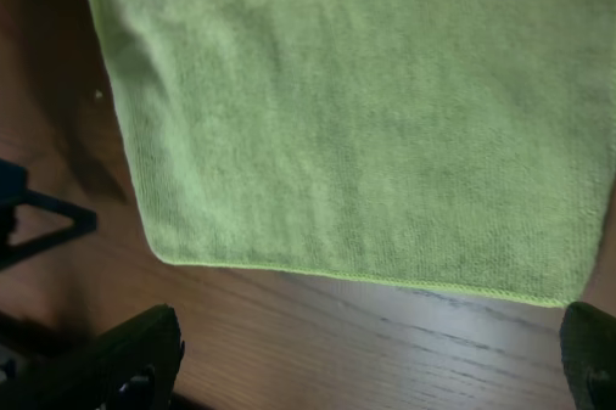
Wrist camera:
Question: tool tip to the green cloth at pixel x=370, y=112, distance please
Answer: 12.5 cm.

